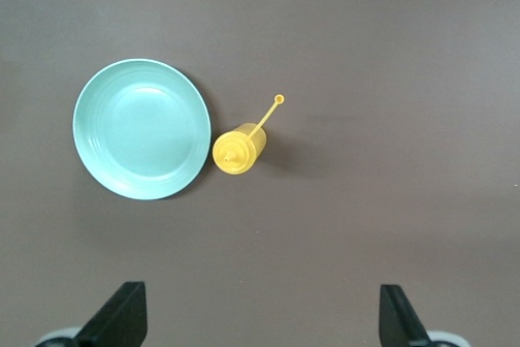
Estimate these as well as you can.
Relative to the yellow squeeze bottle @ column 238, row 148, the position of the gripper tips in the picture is lower.
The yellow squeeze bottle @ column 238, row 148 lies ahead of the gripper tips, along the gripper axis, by 27.0 cm.
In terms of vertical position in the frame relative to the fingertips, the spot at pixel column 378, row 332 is further down.
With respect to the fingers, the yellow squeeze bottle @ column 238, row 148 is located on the left.
